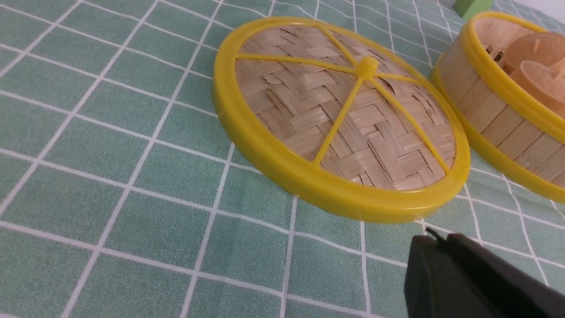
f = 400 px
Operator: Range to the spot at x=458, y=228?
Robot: 29.2 cm
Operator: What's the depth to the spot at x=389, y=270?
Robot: 24.4 cm
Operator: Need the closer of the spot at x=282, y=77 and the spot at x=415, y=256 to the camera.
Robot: The spot at x=415, y=256
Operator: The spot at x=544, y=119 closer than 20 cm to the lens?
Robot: No
